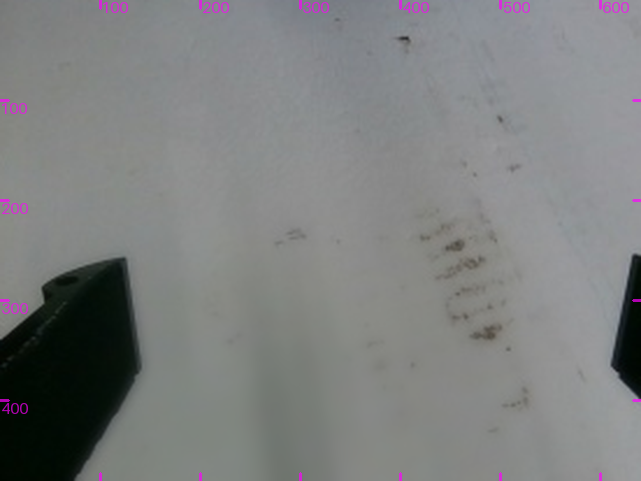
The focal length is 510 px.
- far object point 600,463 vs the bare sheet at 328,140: the bare sheet at 328,140
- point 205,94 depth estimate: 0.279 m
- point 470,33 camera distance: 0.310 m
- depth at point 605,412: 0.229 m
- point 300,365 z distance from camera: 0.227 m
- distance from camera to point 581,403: 0.230 m
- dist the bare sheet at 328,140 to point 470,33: 0.120 m
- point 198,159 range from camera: 0.263 m
